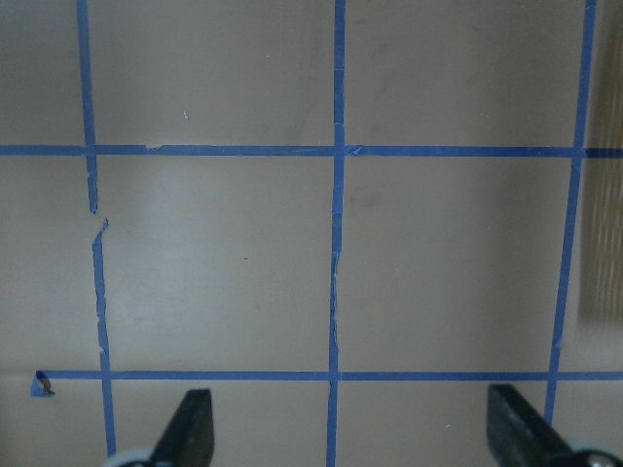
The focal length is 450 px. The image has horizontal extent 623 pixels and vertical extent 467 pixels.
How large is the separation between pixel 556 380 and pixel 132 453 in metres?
0.473

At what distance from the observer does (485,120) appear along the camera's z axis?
1.452 ft

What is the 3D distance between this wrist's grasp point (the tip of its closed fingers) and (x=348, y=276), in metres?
0.310

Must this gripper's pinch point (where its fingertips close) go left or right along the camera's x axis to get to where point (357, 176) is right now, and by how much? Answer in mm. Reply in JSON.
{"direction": "right", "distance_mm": 32}

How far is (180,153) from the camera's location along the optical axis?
446mm

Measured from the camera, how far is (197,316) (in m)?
0.475

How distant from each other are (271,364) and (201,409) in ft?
1.198

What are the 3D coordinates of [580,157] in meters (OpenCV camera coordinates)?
(0.266, -0.076, 0.449)

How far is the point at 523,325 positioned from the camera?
0.480 meters

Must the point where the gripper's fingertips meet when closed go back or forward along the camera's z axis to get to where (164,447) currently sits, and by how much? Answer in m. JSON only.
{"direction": "back", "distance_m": 0.049}

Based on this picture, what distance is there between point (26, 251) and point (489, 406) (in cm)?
47.3

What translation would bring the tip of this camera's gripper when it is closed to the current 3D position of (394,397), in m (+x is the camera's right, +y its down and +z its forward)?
(0.077, 0.121, 0.333)

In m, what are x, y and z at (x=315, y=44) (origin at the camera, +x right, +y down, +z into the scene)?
(0.002, -0.180, 0.429)

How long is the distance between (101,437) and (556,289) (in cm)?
51.7

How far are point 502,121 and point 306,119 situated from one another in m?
0.192

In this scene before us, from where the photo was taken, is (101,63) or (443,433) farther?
(443,433)

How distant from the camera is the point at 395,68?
0.434 m

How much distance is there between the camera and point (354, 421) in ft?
1.633

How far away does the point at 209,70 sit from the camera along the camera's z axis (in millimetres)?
432

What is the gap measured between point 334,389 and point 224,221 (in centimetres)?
21.6

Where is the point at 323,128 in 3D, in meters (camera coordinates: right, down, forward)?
(0.010, -0.102, 0.443)

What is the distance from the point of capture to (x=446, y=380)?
490mm

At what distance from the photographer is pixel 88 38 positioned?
42.6cm

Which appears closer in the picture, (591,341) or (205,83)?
(205,83)

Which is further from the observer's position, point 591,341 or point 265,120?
point 591,341
